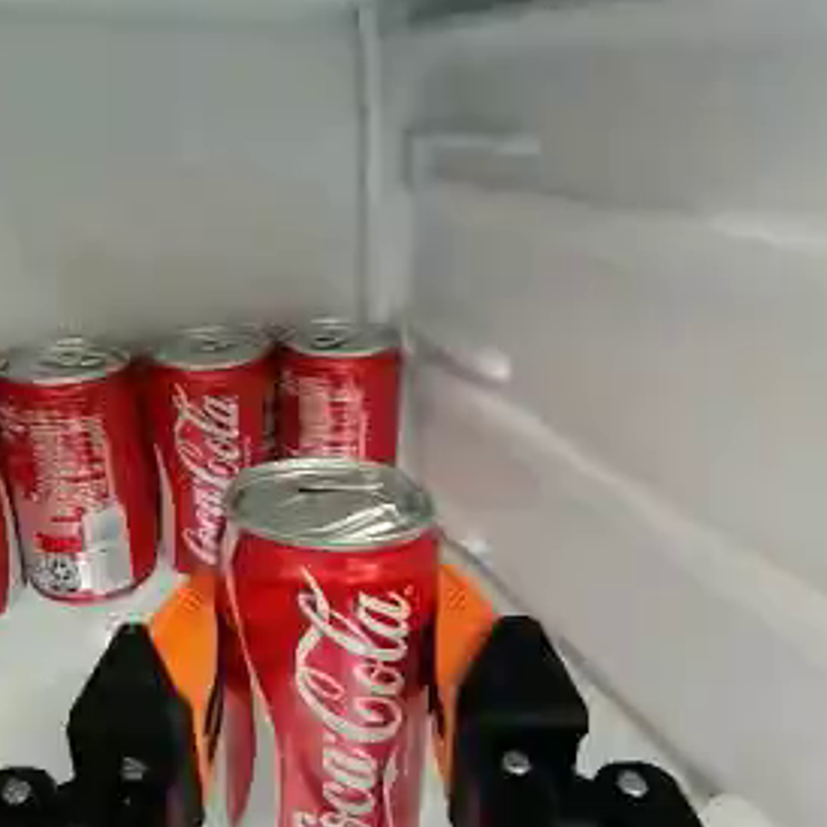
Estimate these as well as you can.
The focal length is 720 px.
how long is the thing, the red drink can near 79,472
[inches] Looks like 4.2 inches.
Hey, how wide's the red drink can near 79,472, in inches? I'd put it at 2.1 inches.
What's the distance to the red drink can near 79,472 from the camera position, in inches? The camera is 10.9 inches from the red drink can near 79,472.
